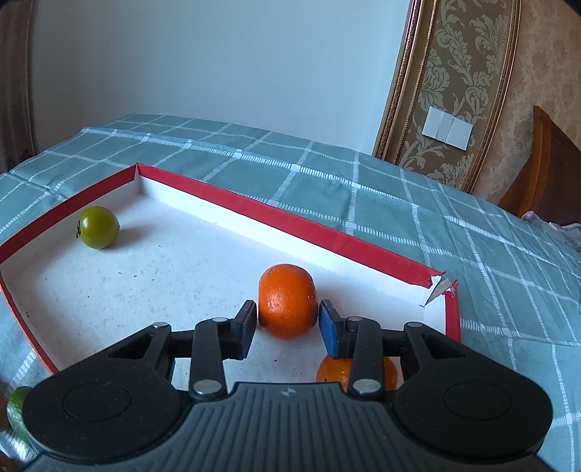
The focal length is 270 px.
Q: Filling the blank in 'the green fruit seen at 97,227 is to the ___ of the orange seen at 287,294', which word makes it false, left or right?
A. right
B. left
A: A
Q: Turning the picture a quarter turn clockwise, is the green fruit seen at 97,227 then above or below the orange seen at 287,294?
A. above
B. below
A: A
